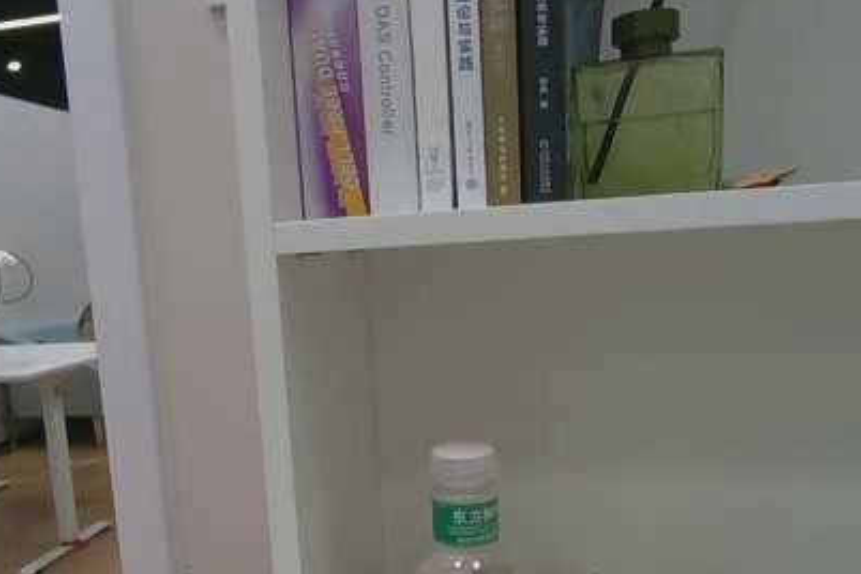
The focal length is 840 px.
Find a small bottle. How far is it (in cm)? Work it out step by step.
Pixel: (463, 467)
Edge pixels: (434, 551), (494, 558)
Apparent span = sqrt((494 - 434)^2 + (558 - 551)^2) = 60 px
Real span: about 3.7 cm
Depth = focal length * real span / apparent span = 840 * 3.7 / 60 = 51.8 cm
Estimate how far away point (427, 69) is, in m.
0.495
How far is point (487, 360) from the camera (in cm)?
70.6
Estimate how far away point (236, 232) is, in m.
0.742
